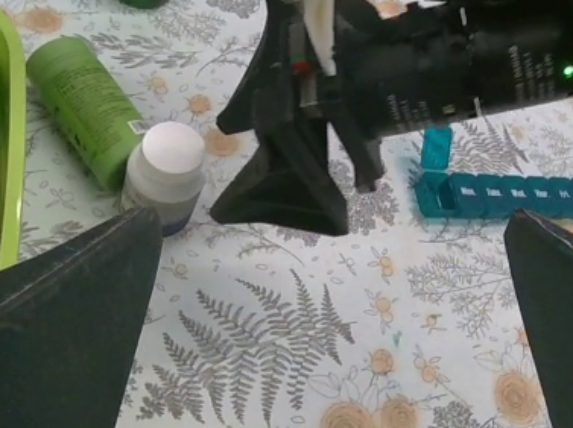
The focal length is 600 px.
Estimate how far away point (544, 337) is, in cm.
12.4
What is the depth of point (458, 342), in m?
0.47
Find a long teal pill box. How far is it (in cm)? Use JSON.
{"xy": [467, 196], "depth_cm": 52.5}
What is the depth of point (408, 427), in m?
0.42
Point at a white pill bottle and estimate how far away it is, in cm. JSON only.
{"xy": [163, 173], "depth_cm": 35.6}
